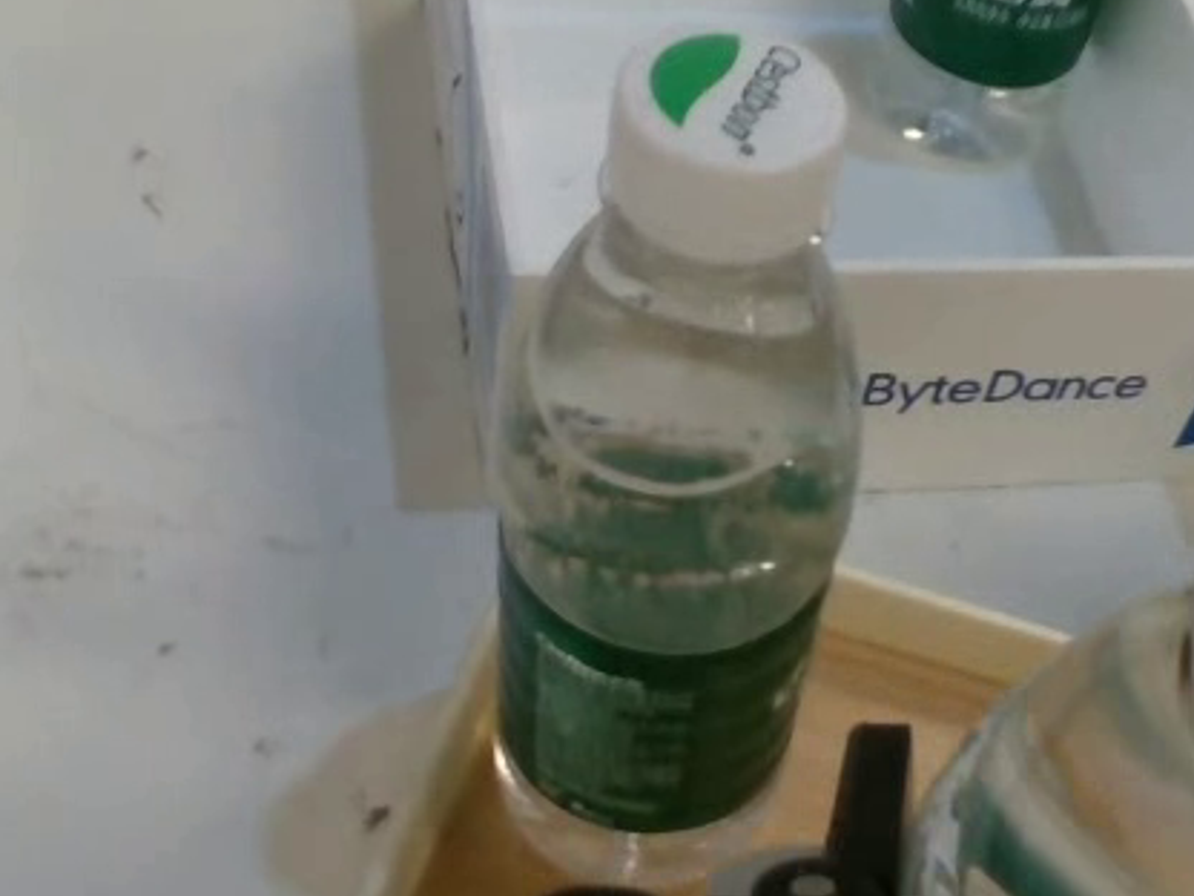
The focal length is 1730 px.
- Which direction, right or left, would a robot push the box at column 1138, row 302 to get it to the bottle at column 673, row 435?
- Left
- Is the width of the bottle larger than 9 cm? Write 1 for yes and 0 for no.
- 0
- Does sliding the box at column 1138, row 302 across to the bottle bring it closer to the camera or take it farther from the camera?
- Closer
